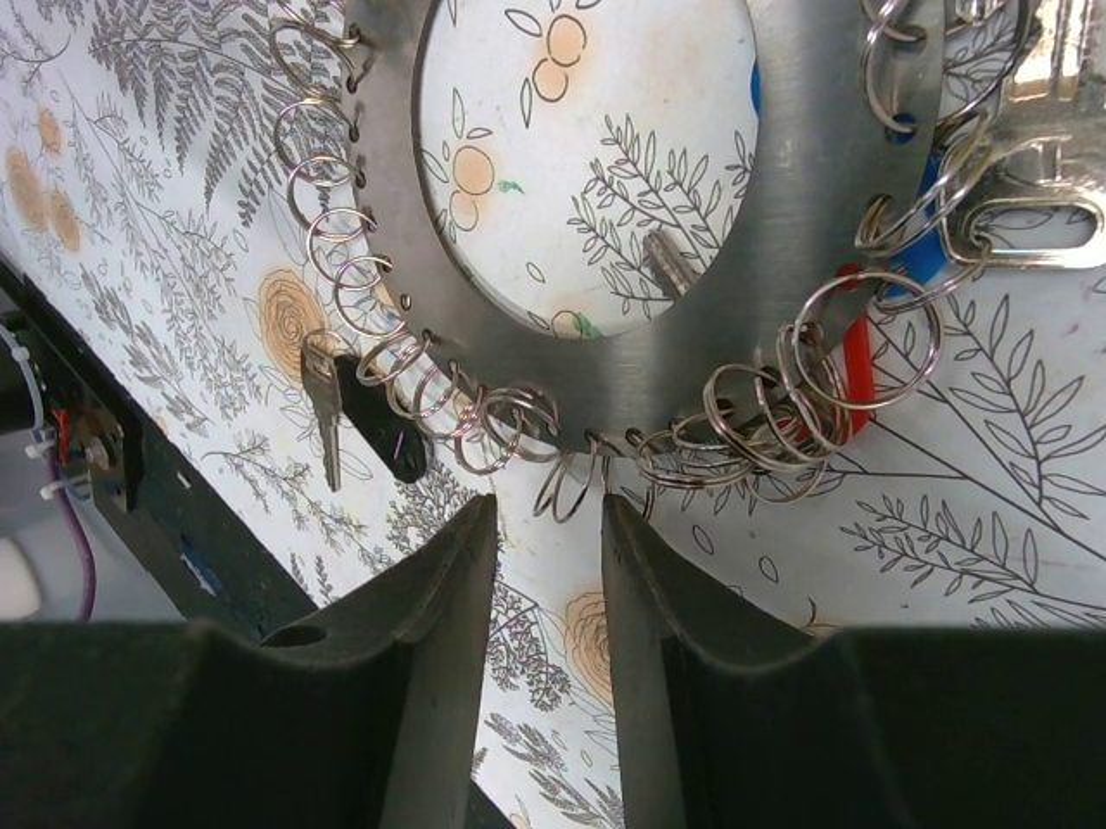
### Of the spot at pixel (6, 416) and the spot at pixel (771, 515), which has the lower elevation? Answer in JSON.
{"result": "spot at pixel (771, 515)"}

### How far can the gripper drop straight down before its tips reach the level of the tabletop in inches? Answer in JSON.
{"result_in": 0.8}

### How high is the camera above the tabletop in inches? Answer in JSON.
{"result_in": 4.9}

